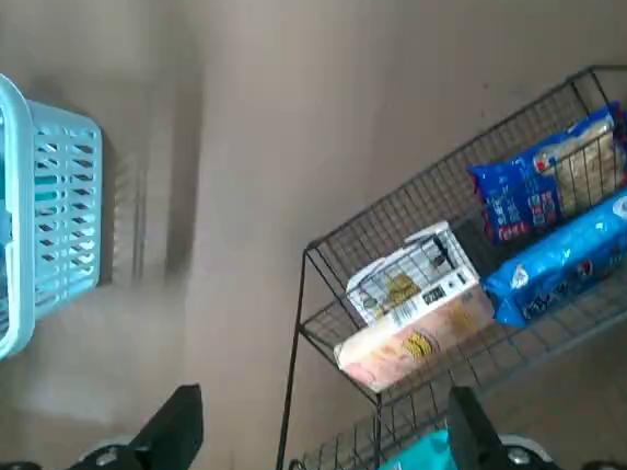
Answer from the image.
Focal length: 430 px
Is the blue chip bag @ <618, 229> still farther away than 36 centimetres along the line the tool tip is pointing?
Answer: Nope
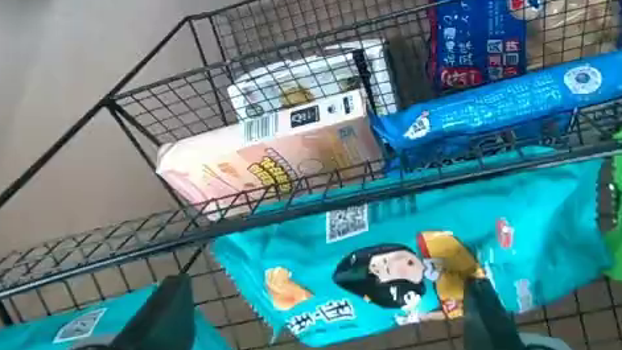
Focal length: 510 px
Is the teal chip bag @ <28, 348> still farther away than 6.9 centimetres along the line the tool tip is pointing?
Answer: Nope
